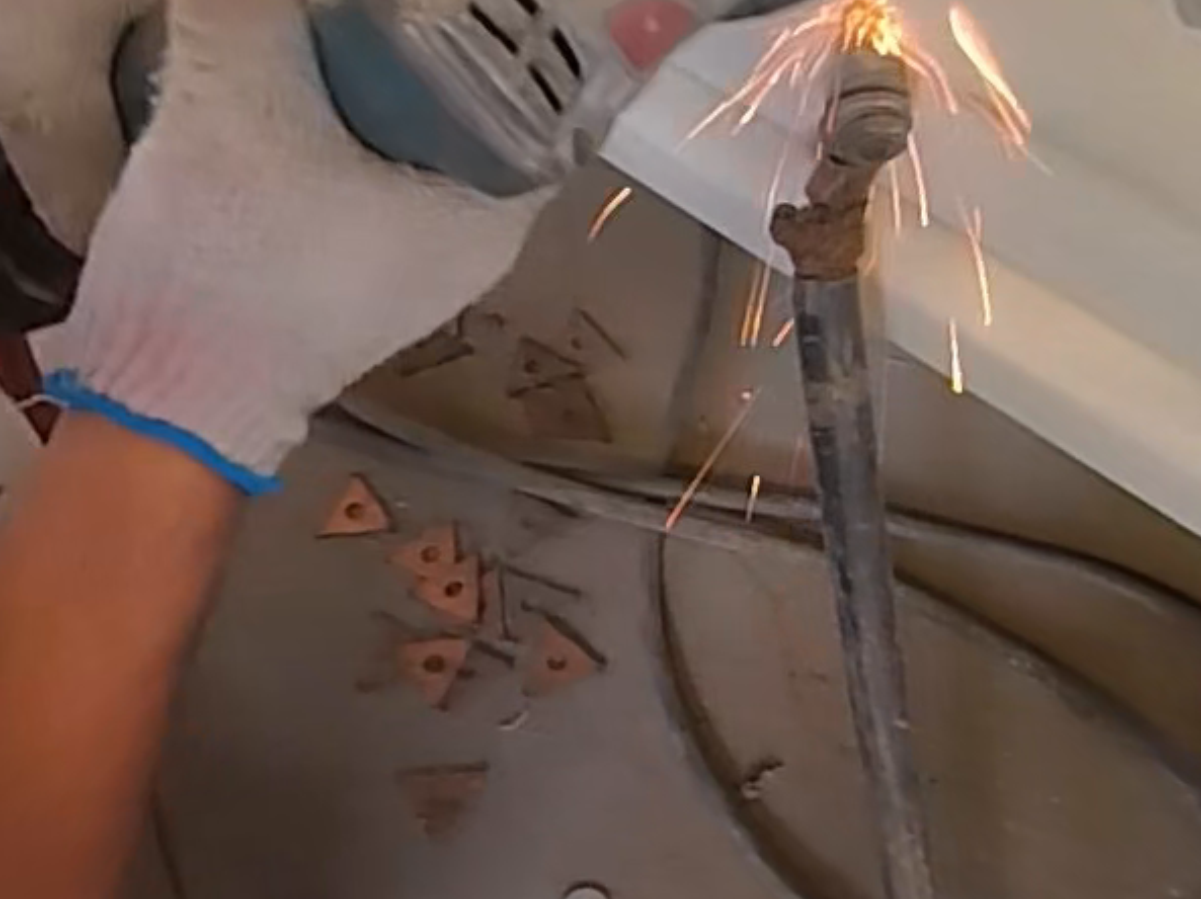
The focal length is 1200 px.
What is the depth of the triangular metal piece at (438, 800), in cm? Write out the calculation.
Opposite edges: (398, 780), (487, 780)
Physical size: about 4.3 cm
Size in pixels = 487 - 398 = 89 px
Depth = focal length * physical size / size in pixels = 1200 * 4.3 / 89 = 58.0 cm
